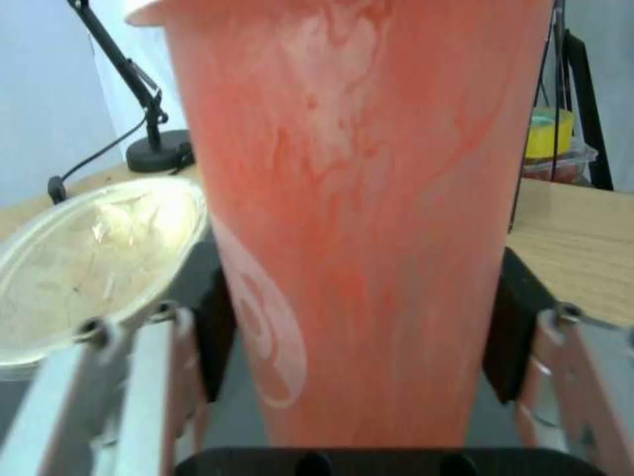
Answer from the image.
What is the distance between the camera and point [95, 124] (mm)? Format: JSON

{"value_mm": 945}

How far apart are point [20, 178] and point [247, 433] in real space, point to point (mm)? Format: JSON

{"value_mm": 964}

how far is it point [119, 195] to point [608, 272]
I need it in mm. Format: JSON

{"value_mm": 458}

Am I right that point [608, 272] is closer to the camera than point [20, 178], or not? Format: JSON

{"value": true}

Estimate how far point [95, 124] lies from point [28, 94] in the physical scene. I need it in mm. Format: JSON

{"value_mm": 159}

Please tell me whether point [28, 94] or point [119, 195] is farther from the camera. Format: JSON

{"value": "point [28, 94]"}

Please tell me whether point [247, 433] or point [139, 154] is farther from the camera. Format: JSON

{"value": "point [139, 154]"}

